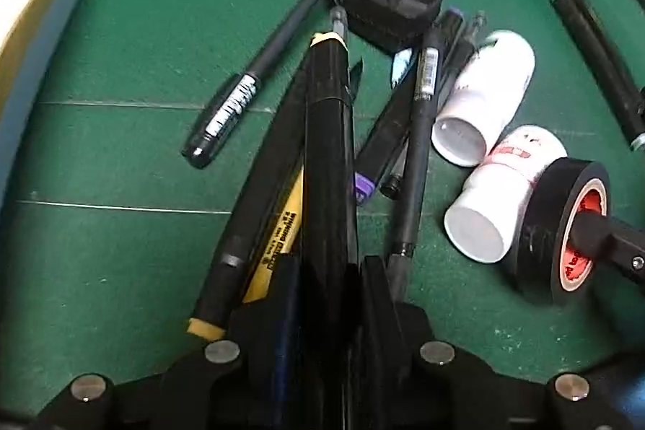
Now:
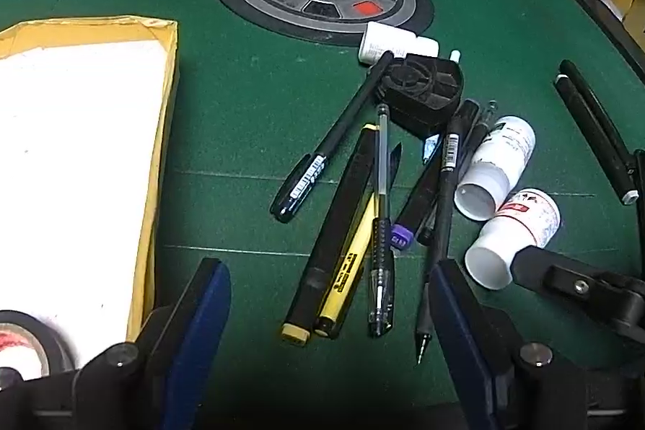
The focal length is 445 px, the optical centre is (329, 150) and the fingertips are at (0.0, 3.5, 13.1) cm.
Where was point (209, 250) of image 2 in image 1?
[100, 209]
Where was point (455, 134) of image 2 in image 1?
[434, 50]
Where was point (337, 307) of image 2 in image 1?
[264, 292]
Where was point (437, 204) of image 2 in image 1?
[408, 143]
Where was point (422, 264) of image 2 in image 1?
[387, 226]
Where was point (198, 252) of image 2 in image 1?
[85, 211]
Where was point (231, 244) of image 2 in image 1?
[128, 199]
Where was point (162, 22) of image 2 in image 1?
out of view
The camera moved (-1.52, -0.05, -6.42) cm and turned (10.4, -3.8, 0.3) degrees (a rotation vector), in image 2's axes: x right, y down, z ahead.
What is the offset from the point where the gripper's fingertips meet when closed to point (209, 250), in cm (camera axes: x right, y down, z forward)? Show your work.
Match in image 1: (100, 209)
Lens distortion: too large to triangulate
Estimated depth ≈ 20.8 cm
Right of the camera ≈ -5.9 cm
Down from the camera ≈ 4.9 cm
Offset = (right, down, depth) − fingertips = (-5.9, 4.9, 20.8) − (0.0, 3.5, 13.1) = (-5.9, 1.4, 7.7) cm
Is that point where the fingertips would close? no
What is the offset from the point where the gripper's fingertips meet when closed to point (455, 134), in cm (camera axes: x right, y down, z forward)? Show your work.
Match in image 1: (434, 50)
Lens distortion: small
With the camera's turn undone = (434, 50) rotated by (-10.4, 3.8, -0.3) degrees = (463, 131)
Parallax in x = 463 − 455 = 8 px, too small to triangulate
Estimated depth ≈ 26.4 cm
Right of the camera ≈ 7.7 cm
Down from the camera ≈ -1.0 cm
Offset = (right, down, depth) − fingertips = (7.7, -1.0, 26.4) − (0.0, 3.5, 13.1) = (7.7, -4.5, 13.3) cm
Is that point where the fingertips would close? no
